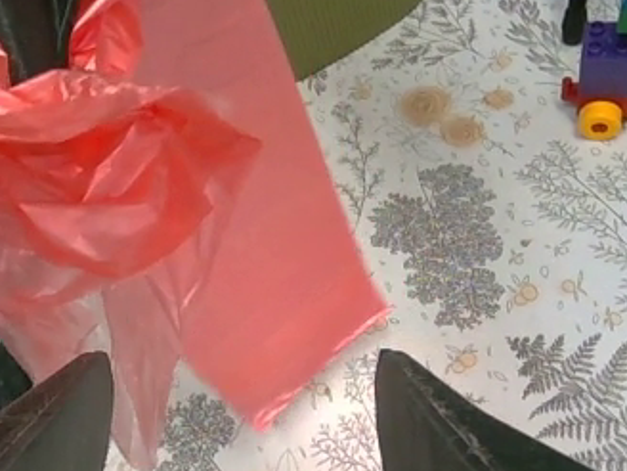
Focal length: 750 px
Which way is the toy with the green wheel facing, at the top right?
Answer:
The wheel on that toy is yellow-orange, not green, and I can't tell which way the toy is facing.
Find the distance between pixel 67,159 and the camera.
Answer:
around 11.8 cm
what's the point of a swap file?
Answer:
It lets the OS move memory pages out to disk when RAM runs short.
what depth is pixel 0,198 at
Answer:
around 11.4 cm
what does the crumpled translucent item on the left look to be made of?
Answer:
It looks like thin plastic film.
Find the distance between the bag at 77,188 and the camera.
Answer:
around 12.0 cm
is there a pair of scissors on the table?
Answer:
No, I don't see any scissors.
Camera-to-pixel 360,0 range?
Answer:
around 60.4 cm
